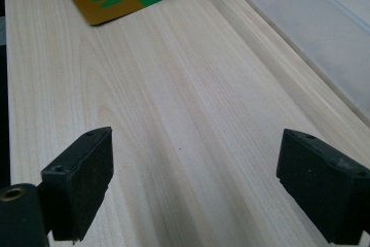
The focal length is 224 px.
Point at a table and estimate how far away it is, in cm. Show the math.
Location: (172, 103)
Endpoints: (9, 123), (364, 123)
Size in pixels = 364 - 9 = 355 px
True size ~ 25.1 cm
Depth = focal length * true size / size in pixels = 224 * 25.1 / 355 = 15.8 cm
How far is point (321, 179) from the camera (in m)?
0.071
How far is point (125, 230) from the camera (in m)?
0.127
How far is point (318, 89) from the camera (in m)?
0.161
